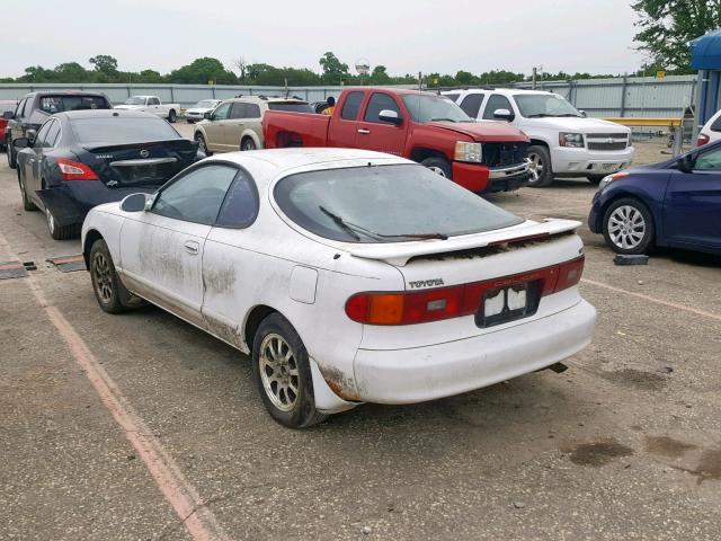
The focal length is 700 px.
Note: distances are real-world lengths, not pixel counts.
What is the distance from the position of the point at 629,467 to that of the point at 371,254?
1.64 m

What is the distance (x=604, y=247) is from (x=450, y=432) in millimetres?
5509

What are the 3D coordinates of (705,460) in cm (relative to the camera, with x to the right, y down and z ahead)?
(171, 94, 346)

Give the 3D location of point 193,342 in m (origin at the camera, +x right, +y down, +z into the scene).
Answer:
(-1.25, 0.54, 5.21)

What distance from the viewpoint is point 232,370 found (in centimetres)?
465

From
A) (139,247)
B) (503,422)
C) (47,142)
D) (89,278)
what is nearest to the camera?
(503,422)

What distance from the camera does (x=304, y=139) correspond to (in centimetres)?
1276

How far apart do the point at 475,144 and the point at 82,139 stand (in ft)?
18.3

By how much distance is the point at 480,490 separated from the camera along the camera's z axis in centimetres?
321

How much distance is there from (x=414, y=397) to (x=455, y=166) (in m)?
7.81

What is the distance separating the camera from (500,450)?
3574 mm

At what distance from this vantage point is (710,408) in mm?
4047

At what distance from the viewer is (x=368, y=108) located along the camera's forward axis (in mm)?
11828

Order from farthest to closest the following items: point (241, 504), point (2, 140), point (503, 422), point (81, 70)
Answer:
1. point (81, 70)
2. point (2, 140)
3. point (503, 422)
4. point (241, 504)

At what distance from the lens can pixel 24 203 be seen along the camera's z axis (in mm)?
11438

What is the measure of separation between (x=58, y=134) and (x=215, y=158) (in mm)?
5249

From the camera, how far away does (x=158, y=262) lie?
486cm

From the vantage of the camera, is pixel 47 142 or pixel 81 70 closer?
pixel 47 142

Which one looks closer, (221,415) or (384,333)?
(384,333)

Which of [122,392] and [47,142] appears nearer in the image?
[122,392]

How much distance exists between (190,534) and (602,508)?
5.82 feet

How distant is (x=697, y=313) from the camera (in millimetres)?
5840

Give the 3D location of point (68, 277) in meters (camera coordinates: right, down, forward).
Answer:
(-3.01, 0.08, 7.18)
